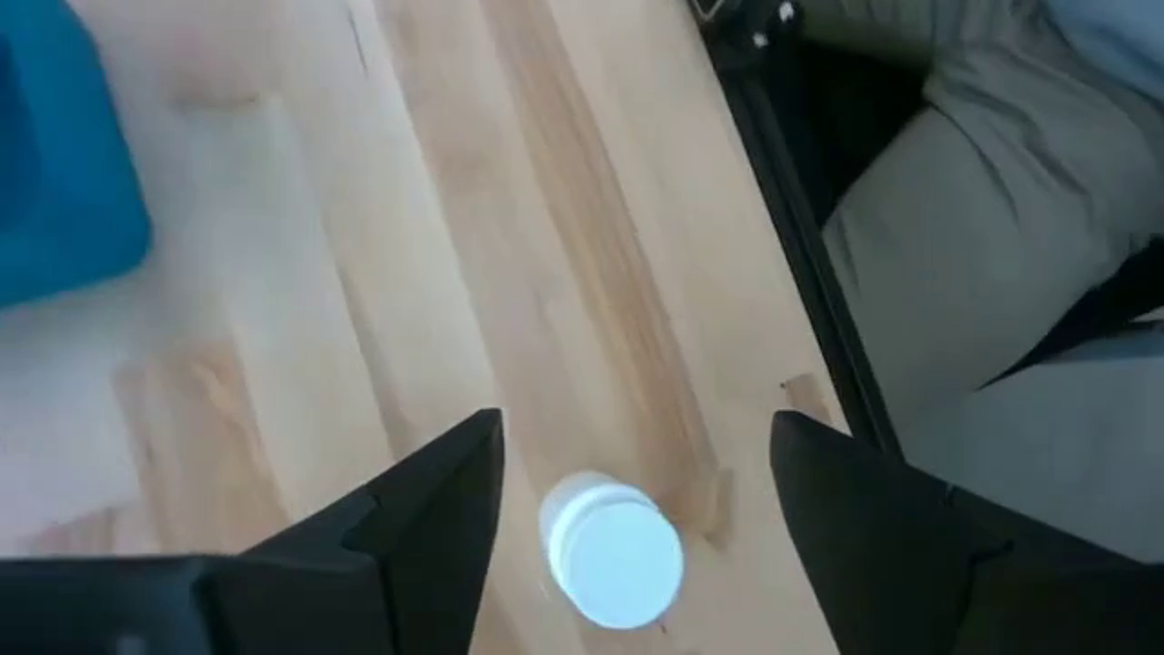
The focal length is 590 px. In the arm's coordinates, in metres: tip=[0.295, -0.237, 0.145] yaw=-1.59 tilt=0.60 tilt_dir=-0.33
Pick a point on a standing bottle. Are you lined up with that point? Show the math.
Standing bottle: pixel (617, 548)
Spot straight below the gripper: (541, 452)
Offset right in the picture ≈ 0.015 m
Offset up in the picture ≈ -0.030 m
Picture right, in the arm's axes = (cos(yaw), sin(yaw)) = (cos(-1.59), sin(-1.59)) = (-0.019, -1.000)
Picture up, in the arm's axes = (-sin(yaw), cos(yaw)) = (1.000, -0.019)
Move = offset right * picture right + offset up * picture up = 0.015 * (-0.019, -1.000) + (-0.030) * (1.000, -0.019) = (-0.030, -0.014) m
Target = tip + move = (0.295, -0.237) + (-0.030, -0.014) = (0.265, -0.251) m
Length of the move = sqrt((-0.030)^2 + (-0.014)^2) = 0.033 m
Lined up (within 0.02 m)? 0.033 >= 0.02, so no
